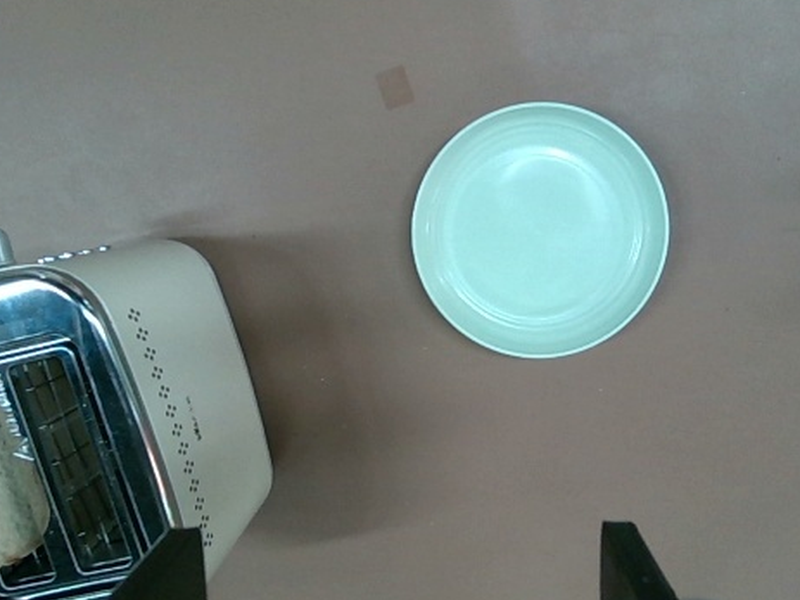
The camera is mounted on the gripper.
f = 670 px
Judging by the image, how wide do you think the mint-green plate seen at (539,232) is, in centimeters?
20.1 centimeters.

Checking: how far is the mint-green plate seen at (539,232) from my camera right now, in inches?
21.1 inches.

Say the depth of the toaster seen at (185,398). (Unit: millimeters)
451 millimeters.

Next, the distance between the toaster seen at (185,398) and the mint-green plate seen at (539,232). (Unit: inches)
11.4 inches.

